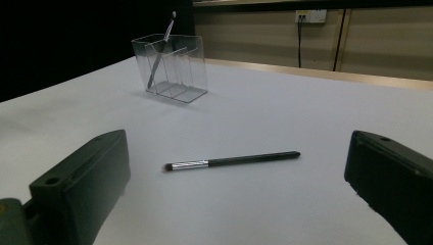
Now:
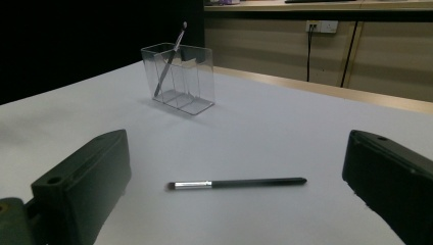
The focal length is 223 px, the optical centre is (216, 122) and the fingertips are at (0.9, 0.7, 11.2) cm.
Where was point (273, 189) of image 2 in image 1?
[269, 164]
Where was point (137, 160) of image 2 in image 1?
[133, 147]
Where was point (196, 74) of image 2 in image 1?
[188, 62]
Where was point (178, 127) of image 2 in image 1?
[172, 114]
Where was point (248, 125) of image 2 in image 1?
[242, 108]
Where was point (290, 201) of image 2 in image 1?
[285, 174]
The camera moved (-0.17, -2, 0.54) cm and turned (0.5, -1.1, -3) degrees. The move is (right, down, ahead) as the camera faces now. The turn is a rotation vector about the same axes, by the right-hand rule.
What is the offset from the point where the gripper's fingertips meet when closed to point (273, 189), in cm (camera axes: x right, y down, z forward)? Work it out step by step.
In image 1: (269, 164)
Lens distortion: small
With the camera's turn undone = (269, 164) rotated by (-0.5, 1.1, 3) degrees = (271, 169)
Shift in y = 169 − 189 = -20 px
Pixels from centre = 169 − 122 = 47 px
Depth = (focal length × move down − pixels from centre × move ahead) / shift = (223 × (-2) − 47 × 0.54) / (-20) = (-446 − 25.38) / (-20) = -471.38 / (-20) = 23.6 cm
Right of the camera ≈ 6.2 cm
Down from the camera ≈ 7.2 cm
Offset = (right, down, depth) − fingertips = (6.2, 7.2, 23.6) − (0.9, 0.7, 11.2) = (5.3, 6.5, 12.4) cm
Is that point where the fingertips would close? no
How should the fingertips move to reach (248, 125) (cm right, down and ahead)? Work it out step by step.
In image 1: (242, 108)
Lens distortion: small, but there's too little parallax to triangulate reliably
Depth ≈ 34.6 cm
Right of the camera ≈ 5.1 cm
Down from the camera ≈ 0.4 cm
Offset = (right, down, depth) − fingertips = (5.1, 0.4, 34.6) − (0.9, 0.7, 11.2) = (4.2, -0.3, 23.4) cm
Is that point where the fingertips would close? no
